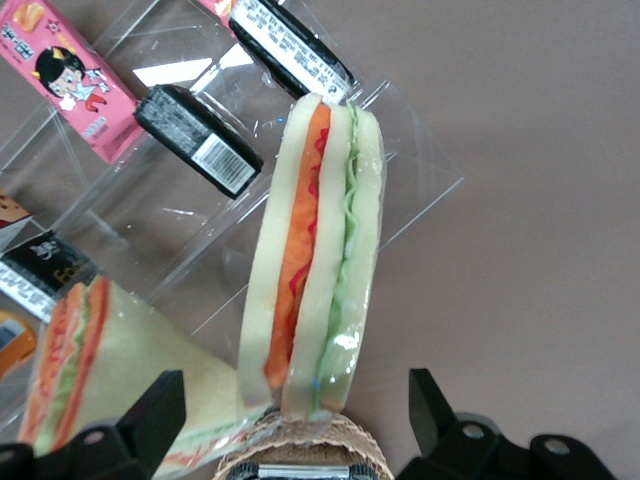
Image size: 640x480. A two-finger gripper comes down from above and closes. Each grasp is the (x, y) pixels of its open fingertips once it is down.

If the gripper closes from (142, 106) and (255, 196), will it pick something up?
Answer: No

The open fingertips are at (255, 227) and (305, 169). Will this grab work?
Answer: No

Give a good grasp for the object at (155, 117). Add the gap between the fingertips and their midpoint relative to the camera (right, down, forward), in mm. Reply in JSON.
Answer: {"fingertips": [[186, 171], [237, 108]], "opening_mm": 53, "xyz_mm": [-73, -65, 249]}

